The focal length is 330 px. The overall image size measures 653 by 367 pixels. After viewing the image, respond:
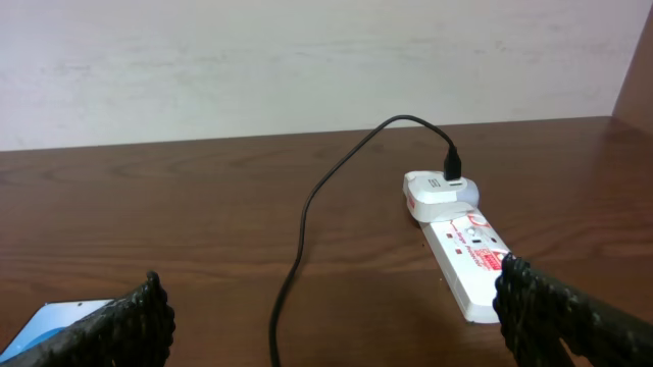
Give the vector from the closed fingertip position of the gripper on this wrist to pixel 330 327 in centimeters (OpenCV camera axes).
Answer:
(0.6, 8.6, 17.9)

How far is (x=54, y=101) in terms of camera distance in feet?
1.89

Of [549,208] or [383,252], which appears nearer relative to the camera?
[383,252]

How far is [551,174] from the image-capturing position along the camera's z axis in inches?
18.14

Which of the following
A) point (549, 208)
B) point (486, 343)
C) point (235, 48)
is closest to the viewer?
point (486, 343)

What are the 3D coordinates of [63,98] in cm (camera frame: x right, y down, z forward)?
(-45.5, -14.7, 57.5)

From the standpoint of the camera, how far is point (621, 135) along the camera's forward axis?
55.9cm

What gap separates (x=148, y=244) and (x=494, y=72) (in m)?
0.60

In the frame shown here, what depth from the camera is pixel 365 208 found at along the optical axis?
414mm

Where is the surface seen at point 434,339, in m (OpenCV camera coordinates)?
(0.087, 0.124, 0.259)

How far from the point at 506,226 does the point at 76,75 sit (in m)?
0.69

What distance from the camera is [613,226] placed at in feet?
1.18

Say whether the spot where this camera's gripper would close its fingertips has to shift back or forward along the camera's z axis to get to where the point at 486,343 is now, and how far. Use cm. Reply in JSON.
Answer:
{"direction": "forward", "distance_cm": 15.9}

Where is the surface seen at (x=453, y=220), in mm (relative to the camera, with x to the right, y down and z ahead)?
(135, 40, 342)

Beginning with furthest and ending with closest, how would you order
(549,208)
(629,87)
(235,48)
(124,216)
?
1. (629,87)
2. (235,48)
3. (124,216)
4. (549,208)

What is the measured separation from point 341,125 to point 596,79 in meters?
0.47

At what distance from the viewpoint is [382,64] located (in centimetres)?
56.8

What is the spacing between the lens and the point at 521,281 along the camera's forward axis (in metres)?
0.08

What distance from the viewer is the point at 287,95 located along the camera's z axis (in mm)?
588

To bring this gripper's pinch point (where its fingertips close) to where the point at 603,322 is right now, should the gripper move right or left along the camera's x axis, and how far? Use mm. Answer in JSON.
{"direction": "right", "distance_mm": 52}

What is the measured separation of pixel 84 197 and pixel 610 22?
0.87 meters

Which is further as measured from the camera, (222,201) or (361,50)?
(361,50)

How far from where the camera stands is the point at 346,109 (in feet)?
1.99

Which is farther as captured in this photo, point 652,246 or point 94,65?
point 94,65

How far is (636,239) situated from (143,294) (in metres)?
0.46

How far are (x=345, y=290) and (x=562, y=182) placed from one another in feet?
1.13

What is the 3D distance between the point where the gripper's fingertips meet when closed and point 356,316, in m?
0.20
